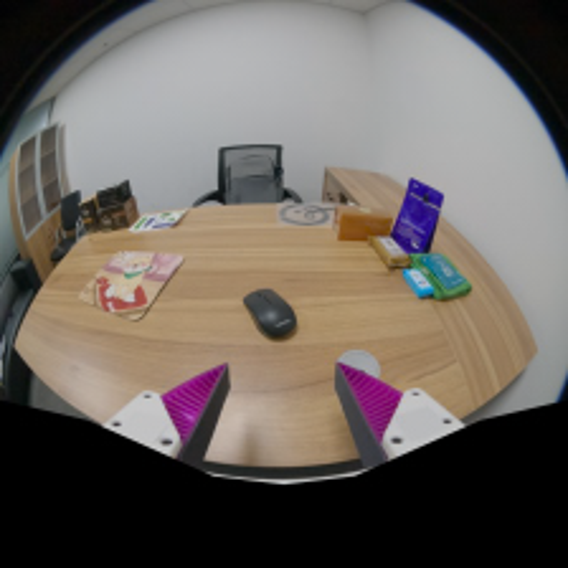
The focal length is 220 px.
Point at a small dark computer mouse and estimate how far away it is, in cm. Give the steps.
Pixel: (272, 315)
Edges: (258, 323), (281, 300)
Apparent size = sqrt((281 - 258)^2 + (323 - 300)^2) = 33 px
True size: about 5.2 cm
Depth = focal length * true size / apparent size = 220 * 5.2 / 33 = 34.7 cm
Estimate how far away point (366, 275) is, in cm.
46.4
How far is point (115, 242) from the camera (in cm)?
56.5
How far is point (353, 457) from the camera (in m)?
0.20
